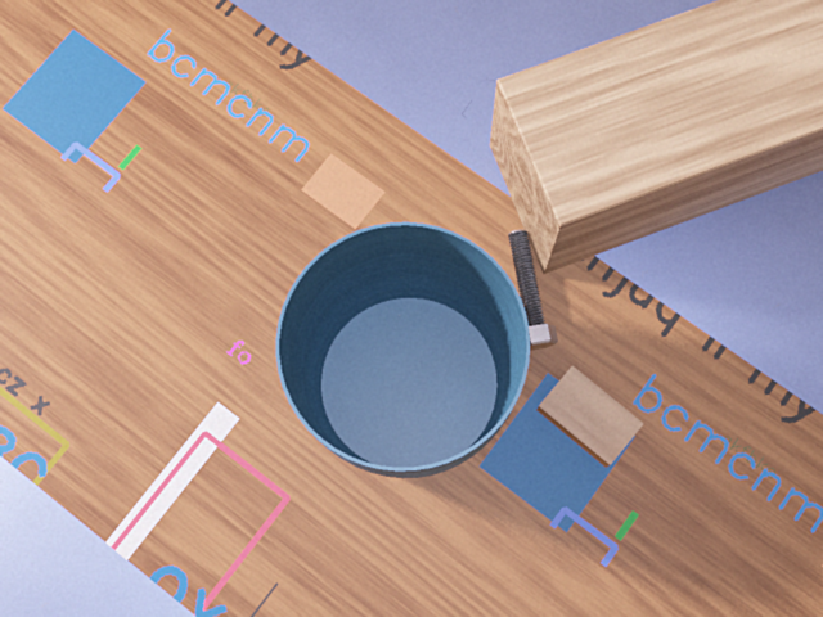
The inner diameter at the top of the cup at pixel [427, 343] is 96 millimetres.
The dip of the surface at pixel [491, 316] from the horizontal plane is 84 degrees.
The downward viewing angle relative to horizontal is 76 degrees.
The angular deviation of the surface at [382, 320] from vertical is 90 degrees.
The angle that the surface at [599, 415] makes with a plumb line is 90 degrees.
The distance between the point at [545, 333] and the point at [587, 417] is 43 millimetres.
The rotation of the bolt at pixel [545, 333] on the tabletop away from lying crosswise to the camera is 81 degrees.
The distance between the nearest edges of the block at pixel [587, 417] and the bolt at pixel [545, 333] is 13 millimetres.
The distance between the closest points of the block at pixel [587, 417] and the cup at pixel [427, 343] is 17 millimetres.
